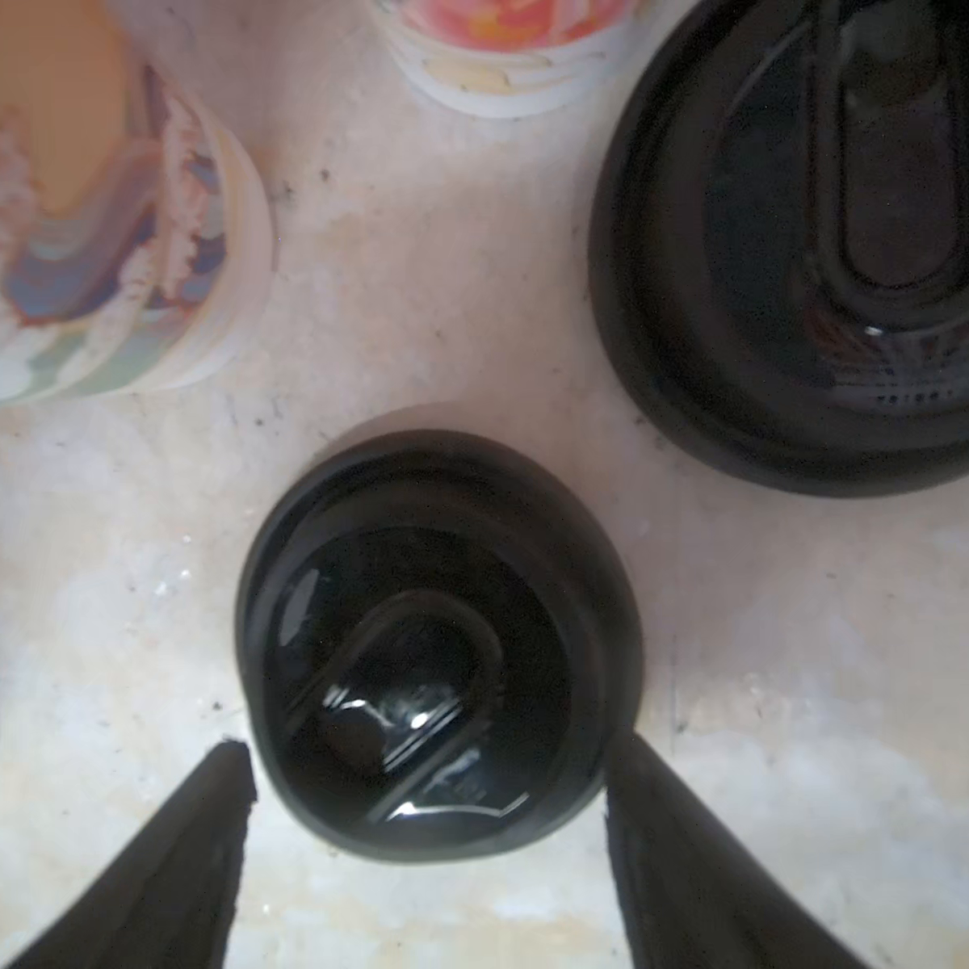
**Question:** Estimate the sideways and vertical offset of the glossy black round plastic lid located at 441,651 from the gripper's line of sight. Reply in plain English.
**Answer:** Move 0.3 cm right and 1.3 cm up.

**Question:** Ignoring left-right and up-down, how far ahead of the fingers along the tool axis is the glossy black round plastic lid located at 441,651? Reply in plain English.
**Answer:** 1.8 cm along the approach axis.

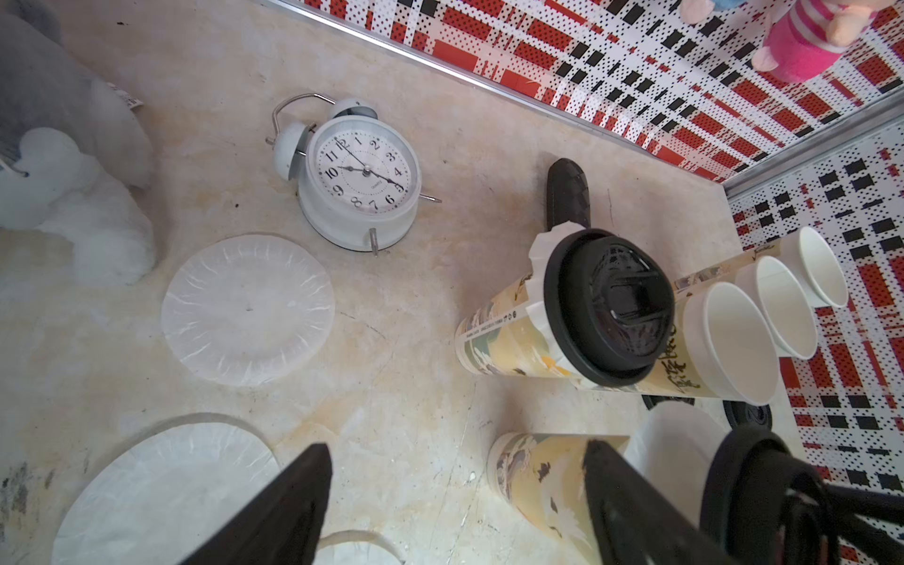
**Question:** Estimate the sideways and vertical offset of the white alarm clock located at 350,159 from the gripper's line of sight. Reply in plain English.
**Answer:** Move 9.9 cm left and 4.7 cm up.

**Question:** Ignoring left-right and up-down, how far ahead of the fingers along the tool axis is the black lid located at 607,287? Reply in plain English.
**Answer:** 9.4 cm along the approach axis.

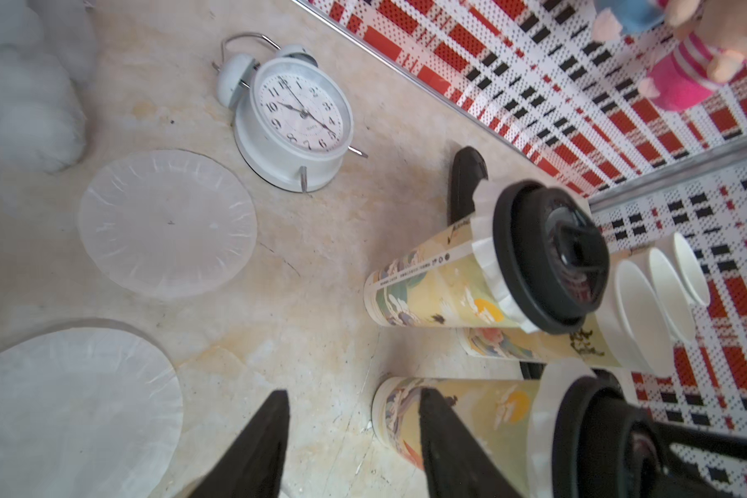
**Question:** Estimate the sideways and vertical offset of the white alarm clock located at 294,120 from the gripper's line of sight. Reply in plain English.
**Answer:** Move 5.5 cm left and 6.8 cm up.

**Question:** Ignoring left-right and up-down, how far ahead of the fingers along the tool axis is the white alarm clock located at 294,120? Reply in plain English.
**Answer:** 22.6 cm along the approach axis.

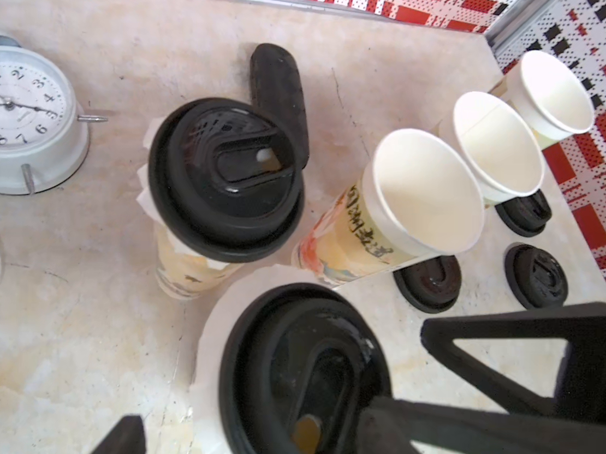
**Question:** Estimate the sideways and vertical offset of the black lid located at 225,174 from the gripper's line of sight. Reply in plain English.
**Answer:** Move 1.3 cm left and 2.4 cm up.

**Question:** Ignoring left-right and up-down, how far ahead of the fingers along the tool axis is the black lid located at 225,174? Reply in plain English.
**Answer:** 11.6 cm along the approach axis.

